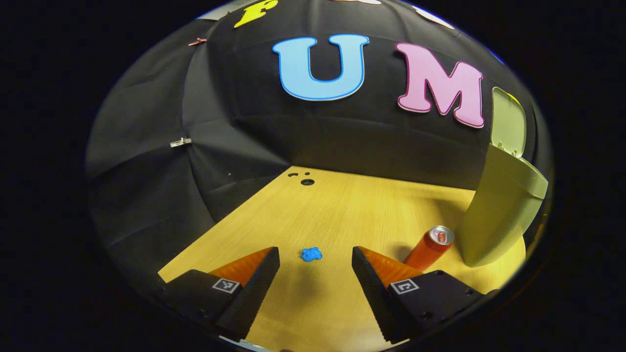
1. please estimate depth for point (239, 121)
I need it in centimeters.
60.1 cm
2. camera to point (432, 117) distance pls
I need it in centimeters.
36.3 cm
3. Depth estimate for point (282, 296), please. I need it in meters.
0.199 m
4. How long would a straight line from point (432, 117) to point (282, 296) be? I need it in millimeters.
664 mm
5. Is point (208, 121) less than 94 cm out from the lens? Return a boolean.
true
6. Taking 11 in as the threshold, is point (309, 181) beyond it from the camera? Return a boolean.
true
